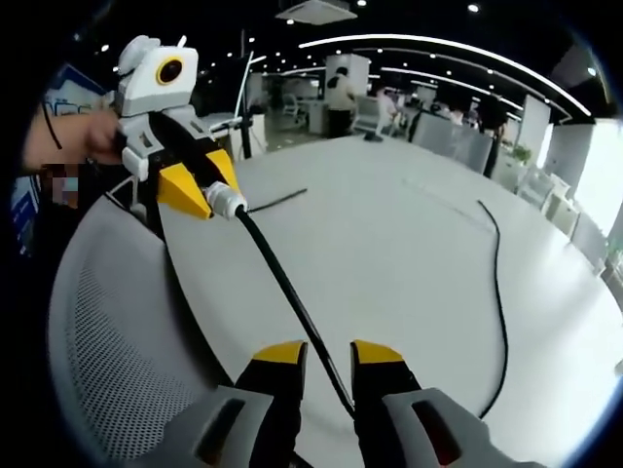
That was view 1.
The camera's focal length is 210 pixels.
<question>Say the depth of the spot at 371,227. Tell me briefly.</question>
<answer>37.2 centimetres or so.</answer>
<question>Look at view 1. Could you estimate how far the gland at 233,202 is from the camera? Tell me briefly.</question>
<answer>About 11.6 centimetres.</answer>
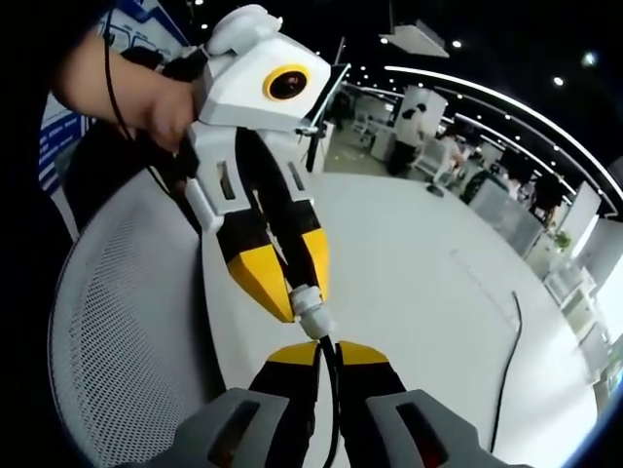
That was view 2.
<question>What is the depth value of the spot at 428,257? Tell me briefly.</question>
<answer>44.6 centimetres or so.</answer>
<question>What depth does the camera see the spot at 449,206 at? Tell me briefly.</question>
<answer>About 80.6 centimetres.</answer>
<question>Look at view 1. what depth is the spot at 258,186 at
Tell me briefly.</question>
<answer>Maybe 47.9 centimetres.</answer>
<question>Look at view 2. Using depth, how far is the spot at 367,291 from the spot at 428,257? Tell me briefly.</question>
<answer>approx 22.0 centimetres</answer>
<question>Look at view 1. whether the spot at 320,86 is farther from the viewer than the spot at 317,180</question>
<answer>yes</answer>
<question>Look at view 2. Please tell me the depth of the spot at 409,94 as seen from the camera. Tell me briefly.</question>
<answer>That's 427.7 centimetres.</answer>
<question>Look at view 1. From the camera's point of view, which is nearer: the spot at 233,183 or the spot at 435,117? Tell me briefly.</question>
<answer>The spot at 233,183 is the nearer one.</answer>
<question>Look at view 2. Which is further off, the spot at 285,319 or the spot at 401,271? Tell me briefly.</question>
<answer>The spot at 401,271 is the more distant one.</answer>
